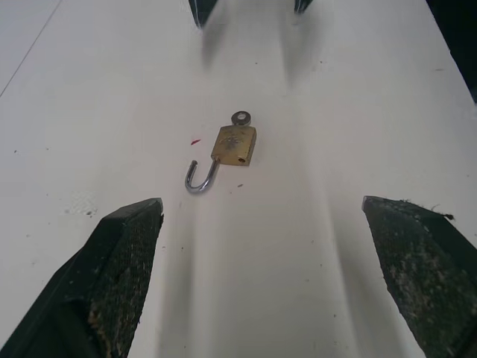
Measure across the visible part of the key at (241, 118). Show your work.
Actual size ≈ 1.3 cm
Edges: (231, 118), (250, 118)
Size in pixels = 250 - 231 = 19 px
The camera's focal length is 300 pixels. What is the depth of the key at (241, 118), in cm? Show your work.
Depth = focal length * actual size / size in pixels = 300 * 1.3 / 19 = 20.5 cm
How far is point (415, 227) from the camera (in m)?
0.073
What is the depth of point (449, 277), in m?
0.062
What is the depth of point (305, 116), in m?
0.180
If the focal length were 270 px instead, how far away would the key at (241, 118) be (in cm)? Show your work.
Depth = focal length * actual size / size in pixels = 270 * 1.3 / 19 = 18.5 cm
